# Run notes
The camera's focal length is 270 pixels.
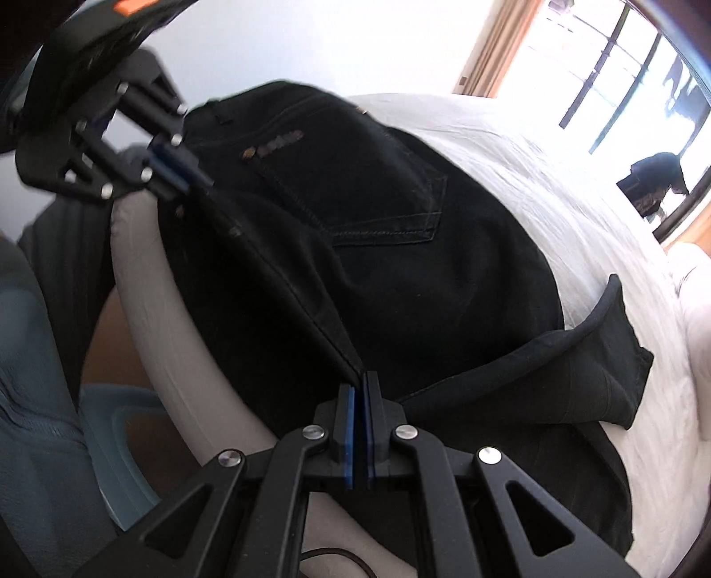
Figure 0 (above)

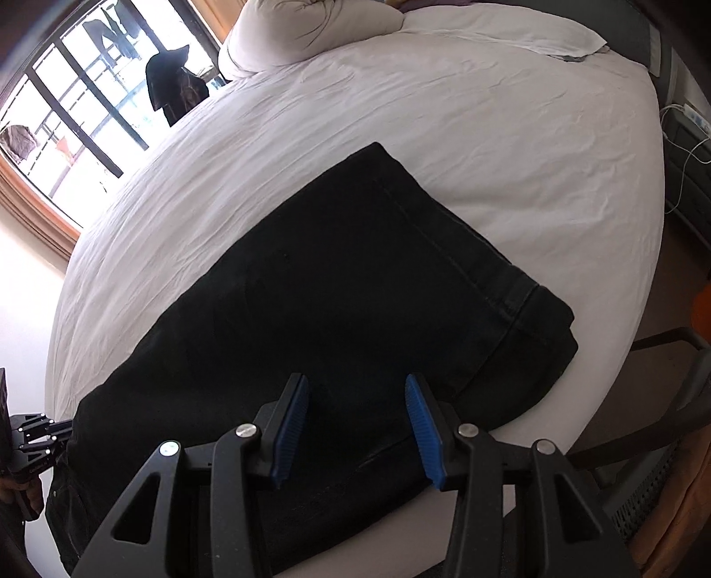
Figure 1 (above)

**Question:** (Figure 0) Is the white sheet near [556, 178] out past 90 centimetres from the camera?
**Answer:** No.

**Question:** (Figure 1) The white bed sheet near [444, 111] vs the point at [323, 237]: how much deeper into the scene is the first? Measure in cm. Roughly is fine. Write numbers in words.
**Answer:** Seven centimetres.

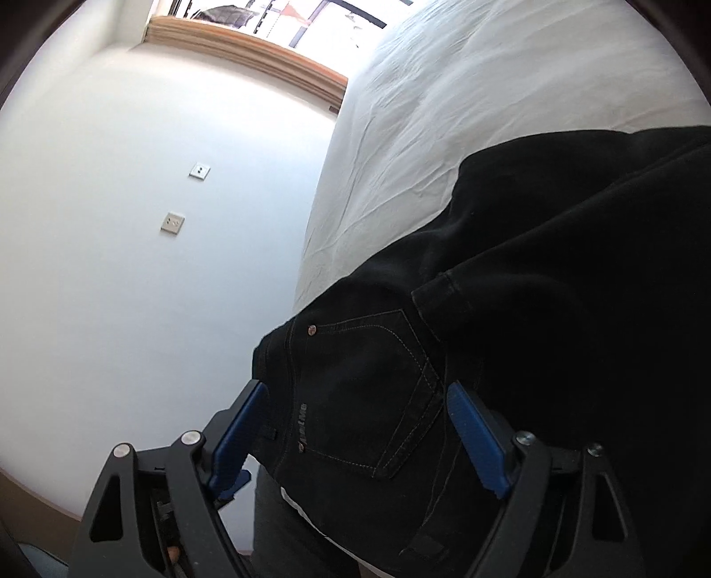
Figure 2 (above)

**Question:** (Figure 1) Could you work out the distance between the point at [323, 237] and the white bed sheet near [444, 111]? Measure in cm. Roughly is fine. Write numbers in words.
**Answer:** Twenty-two centimetres.

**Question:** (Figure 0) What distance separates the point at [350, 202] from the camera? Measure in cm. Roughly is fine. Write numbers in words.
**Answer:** Twenty centimetres.

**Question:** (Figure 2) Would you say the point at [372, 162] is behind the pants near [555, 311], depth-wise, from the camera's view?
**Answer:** Yes.

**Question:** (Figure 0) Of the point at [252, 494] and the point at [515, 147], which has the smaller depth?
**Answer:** The point at [252, 494].

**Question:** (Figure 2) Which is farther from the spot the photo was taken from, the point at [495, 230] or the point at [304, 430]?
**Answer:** The point at [304, 430].

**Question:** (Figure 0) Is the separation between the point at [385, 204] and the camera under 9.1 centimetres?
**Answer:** No.

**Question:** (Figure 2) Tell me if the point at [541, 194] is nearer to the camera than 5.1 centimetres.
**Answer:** No.

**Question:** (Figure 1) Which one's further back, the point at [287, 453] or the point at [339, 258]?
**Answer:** The point at [339, 258].

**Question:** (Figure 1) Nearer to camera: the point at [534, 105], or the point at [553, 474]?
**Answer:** The point at [553, 474].

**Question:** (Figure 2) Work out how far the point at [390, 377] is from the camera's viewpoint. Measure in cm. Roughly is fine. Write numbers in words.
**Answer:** Sixteen centimetres.

